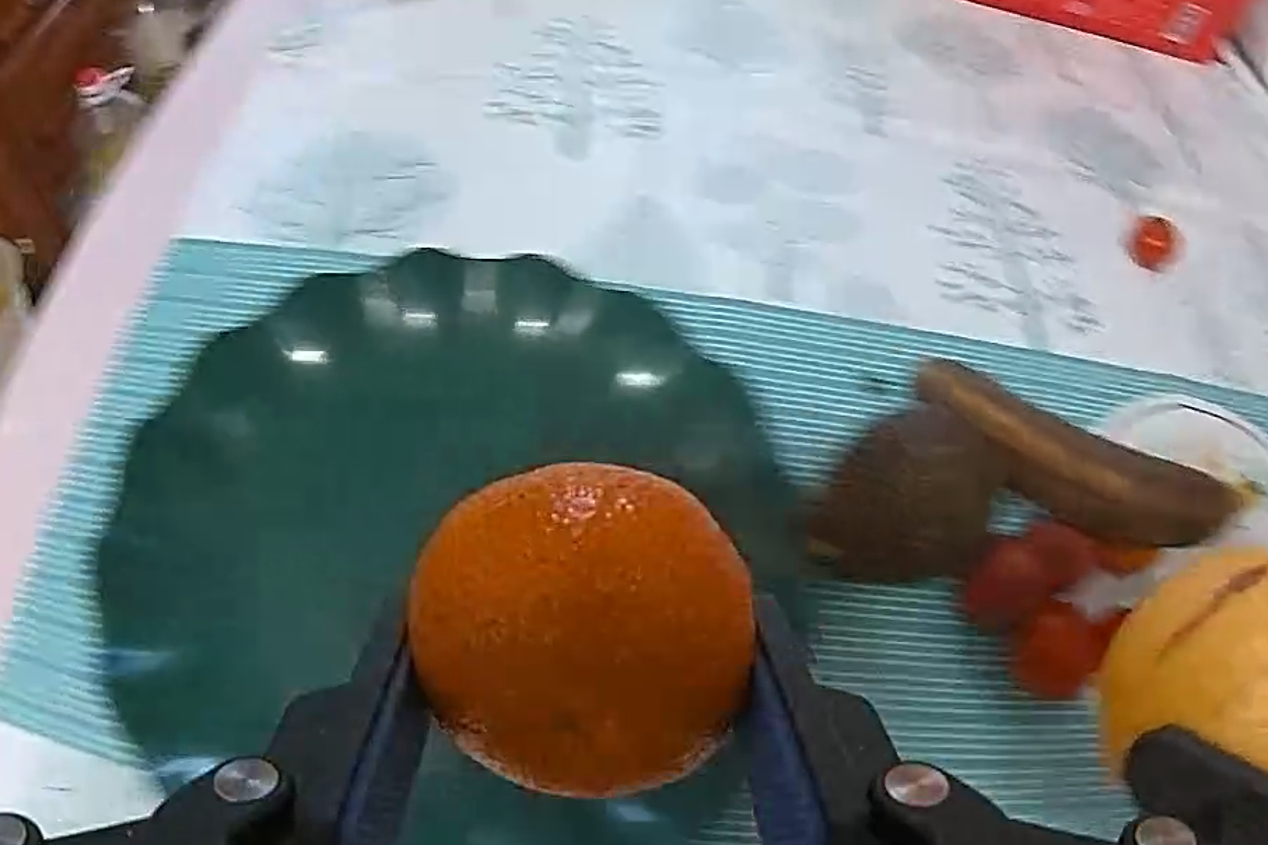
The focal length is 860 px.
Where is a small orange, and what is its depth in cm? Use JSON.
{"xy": [575, 602], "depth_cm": 9.6}
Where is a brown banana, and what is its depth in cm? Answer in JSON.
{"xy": [1120, 494], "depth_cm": 24.9}
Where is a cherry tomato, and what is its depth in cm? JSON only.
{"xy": [1058, 652], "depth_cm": 25.5}
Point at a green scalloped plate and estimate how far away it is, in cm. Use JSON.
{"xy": [289, 488], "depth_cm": 29.5}
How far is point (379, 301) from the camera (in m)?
0.326
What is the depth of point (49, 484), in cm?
30.1
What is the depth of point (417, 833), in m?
0.233
